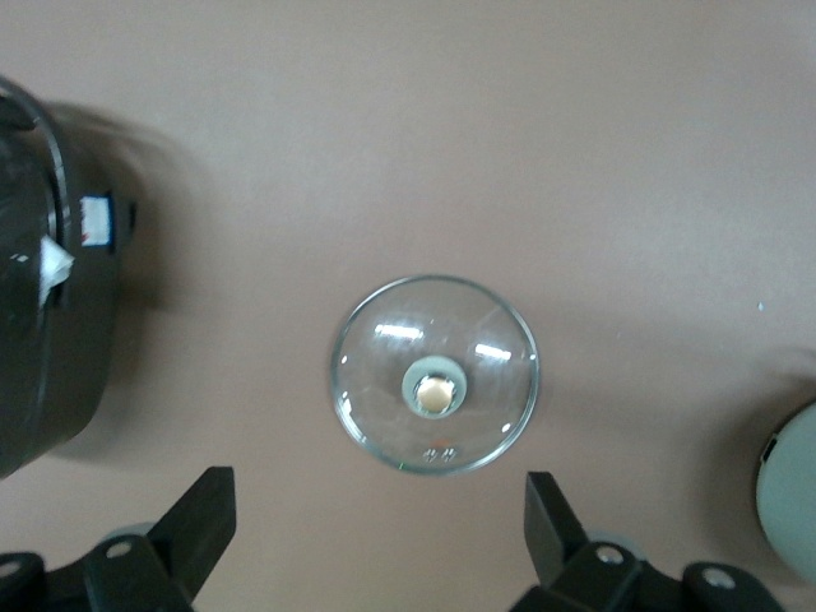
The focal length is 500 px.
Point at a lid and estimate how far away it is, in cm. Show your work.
Pixel: (435, 360)
Edge pixels: (332, 374), (538, 374)
Span in the image = 538 - 332 = 206 px
Actual span: about 24.0 cm
Depth = focal length * actual span / span in the image = 500 * 24.0 / 206 = 58.3 cm
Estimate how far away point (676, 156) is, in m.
0.530
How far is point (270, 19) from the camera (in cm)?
52.2
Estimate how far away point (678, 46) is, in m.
0.513
